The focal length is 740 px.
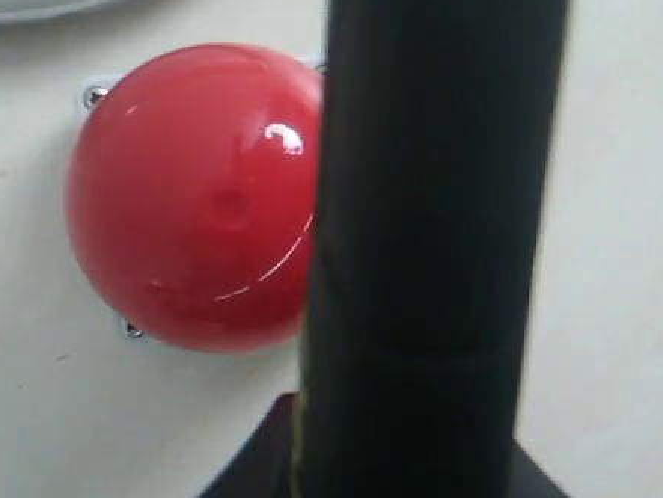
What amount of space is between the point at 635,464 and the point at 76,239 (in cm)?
23.7

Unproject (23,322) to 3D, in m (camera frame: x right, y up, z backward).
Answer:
(-0.108, -0.026, -0.271)

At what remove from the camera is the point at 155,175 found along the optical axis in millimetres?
198

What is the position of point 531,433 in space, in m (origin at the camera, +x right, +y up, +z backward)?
(0.081, -0.075, -0.299)

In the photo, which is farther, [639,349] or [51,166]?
[639,349]

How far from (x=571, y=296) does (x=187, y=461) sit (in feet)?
0.532

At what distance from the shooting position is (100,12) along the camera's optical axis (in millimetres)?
261

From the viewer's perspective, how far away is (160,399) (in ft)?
0.916

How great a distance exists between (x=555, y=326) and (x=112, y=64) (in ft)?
0.635

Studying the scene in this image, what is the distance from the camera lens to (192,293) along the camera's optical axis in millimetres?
208

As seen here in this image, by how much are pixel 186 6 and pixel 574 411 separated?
216 mm

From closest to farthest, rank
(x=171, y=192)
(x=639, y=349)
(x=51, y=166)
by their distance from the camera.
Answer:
(x=171, y=192) < (x=51, y=166) < (x=639, y=349)

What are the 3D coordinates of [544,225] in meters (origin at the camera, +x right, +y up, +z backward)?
(0.084, 0.009, -0.289)

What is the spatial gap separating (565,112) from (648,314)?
9.0cm

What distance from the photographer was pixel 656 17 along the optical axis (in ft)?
0.928

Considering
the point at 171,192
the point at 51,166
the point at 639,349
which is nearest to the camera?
the point at 171,192

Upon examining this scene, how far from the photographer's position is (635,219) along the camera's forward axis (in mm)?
292

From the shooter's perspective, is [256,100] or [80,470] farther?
[80,470]

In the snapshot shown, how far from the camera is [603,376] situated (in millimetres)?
299

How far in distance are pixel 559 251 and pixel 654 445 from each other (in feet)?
0.309

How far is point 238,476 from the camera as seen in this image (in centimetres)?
8.6

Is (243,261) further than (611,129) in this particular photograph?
No

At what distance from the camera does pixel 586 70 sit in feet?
0.927
